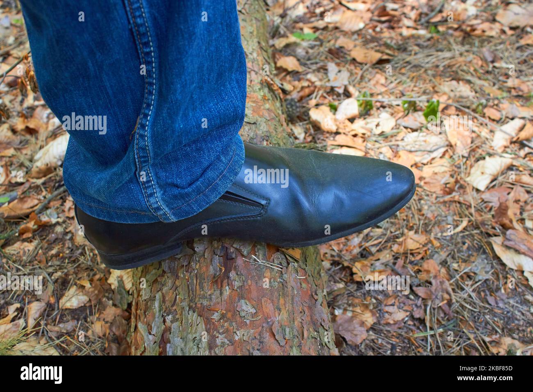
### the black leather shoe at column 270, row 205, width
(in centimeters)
9.4 cm

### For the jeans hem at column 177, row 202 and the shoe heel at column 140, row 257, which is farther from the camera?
The shoe heel

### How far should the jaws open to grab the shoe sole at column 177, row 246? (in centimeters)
8.7 cm

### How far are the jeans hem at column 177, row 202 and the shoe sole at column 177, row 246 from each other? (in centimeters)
8.9 cm

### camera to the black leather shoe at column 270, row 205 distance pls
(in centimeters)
51.1 cm

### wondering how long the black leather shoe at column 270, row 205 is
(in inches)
12.0 in

